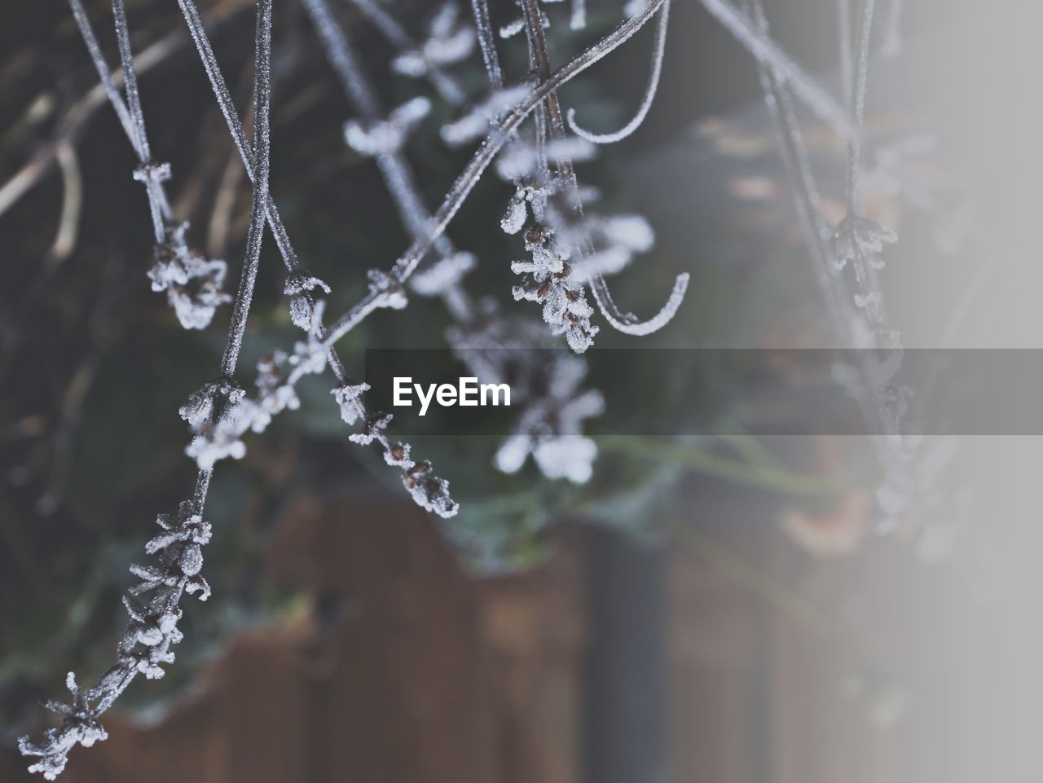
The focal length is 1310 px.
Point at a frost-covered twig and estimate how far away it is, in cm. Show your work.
Position in the image: (175, 526)
Opposite edges: (55, 776), (269, 0)
Size in pixels = sqrt((269 - 55)^2 + (776 - 0)^2) = 805 px
Actual size ≈ 11.5 cm
Distance = focal length * actual size / size in pixels = 1310 * 11.5 / 805 = 18.7 cm
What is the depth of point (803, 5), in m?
0.28
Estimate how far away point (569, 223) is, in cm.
19.4
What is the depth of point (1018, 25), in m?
0.27
